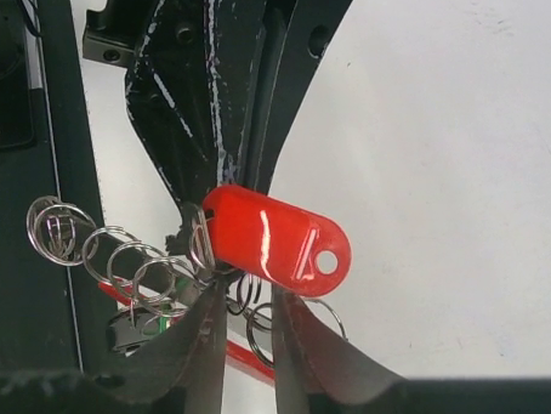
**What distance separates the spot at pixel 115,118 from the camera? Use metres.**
0.445 m

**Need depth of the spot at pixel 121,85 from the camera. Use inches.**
18.2 in

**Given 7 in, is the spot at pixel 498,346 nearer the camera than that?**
no

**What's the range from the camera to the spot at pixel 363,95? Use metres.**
0.502 m

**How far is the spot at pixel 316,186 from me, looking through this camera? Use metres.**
0.445 m

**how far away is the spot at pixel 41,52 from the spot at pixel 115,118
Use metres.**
0.109 m

